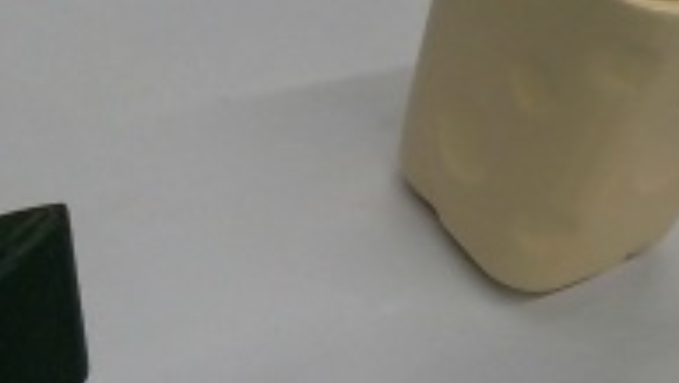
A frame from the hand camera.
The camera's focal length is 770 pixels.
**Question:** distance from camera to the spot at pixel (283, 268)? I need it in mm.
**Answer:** roughly 244 millimeters

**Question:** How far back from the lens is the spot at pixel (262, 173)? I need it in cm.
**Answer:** roughly 27.5 centimeters

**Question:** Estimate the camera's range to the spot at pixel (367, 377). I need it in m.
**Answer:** roughly 0.218 meters

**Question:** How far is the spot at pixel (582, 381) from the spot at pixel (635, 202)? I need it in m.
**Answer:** roughly 0.057 meters

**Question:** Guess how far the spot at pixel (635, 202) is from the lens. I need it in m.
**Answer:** roughly 0.225 meters

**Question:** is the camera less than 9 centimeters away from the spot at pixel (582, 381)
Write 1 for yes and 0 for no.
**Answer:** 0

